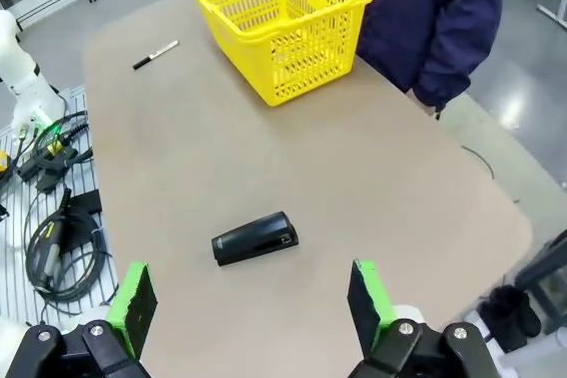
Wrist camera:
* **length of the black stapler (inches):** 4.5
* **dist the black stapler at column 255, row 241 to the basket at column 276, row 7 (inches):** 24.3
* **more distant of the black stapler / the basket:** basket
